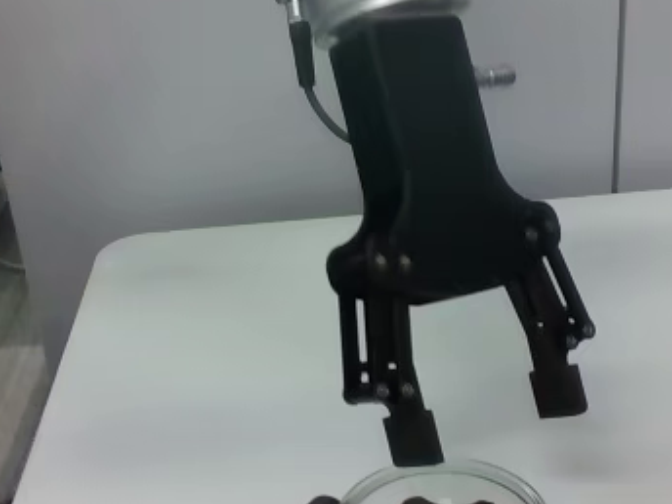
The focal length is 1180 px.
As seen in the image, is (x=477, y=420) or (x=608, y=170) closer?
(x=477, y=420)

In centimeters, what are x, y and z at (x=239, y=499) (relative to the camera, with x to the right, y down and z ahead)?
(-4.1, 10.5, 50.0)

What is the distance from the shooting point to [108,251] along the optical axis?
72.4 centimetres

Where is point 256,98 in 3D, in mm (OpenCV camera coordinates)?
(-49, -95, 731)

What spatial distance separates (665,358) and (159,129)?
34.4 cm

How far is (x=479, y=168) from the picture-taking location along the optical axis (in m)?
0.400

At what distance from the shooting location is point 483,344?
1.933ft

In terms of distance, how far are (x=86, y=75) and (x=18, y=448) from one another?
4.062 feet

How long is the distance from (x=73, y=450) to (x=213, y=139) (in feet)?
0.860

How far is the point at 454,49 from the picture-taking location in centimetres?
40.1

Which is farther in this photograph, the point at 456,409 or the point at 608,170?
the point at 608,170

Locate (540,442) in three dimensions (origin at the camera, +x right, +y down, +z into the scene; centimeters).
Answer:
(8.9, 8.3, 51.6)

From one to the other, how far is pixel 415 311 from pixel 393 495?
20.2cm

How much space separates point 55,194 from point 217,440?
0.285 meters

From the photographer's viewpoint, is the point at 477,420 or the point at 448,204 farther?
the point at 477,420

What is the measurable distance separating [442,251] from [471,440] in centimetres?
15.3

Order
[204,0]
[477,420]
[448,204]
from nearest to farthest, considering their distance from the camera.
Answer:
[448,204]
[477,420]
[204,0]

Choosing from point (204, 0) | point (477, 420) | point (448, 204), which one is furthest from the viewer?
point (204, 0)

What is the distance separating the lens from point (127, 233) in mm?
774

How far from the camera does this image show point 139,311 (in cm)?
65.2

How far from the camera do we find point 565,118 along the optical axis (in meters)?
0.738

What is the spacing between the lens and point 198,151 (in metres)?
0.748

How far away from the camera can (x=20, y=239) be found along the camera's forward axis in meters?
0.779
